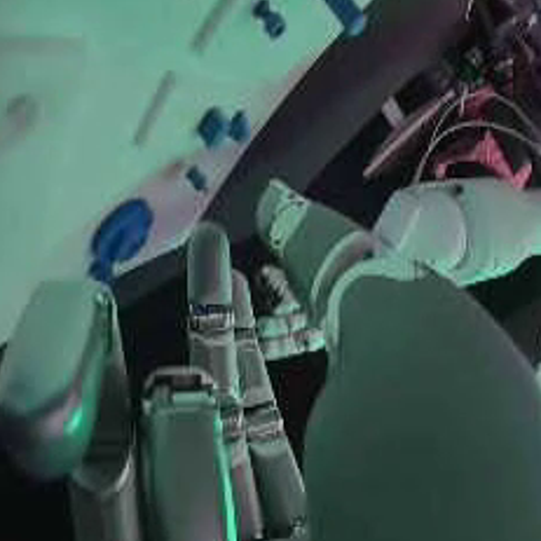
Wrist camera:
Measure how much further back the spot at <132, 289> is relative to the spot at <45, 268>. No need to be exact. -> About 191mm
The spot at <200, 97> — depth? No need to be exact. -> About 228mm
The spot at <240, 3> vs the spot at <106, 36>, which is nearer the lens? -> The spot at <106, 36>
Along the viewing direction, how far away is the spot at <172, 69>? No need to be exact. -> About 187mm
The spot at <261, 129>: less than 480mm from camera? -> Yes
